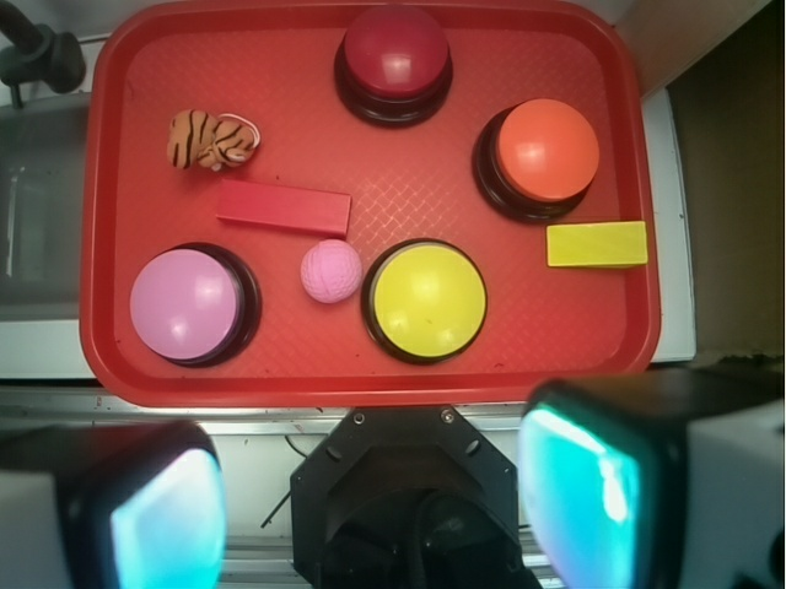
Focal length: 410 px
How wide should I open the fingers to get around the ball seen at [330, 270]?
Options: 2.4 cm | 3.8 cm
3.8 cm
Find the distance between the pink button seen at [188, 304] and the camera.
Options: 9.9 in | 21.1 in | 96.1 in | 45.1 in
9.9 in
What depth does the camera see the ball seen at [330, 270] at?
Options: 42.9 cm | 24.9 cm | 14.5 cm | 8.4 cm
24.9 cm
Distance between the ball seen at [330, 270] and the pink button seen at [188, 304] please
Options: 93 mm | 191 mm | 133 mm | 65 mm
93 mm
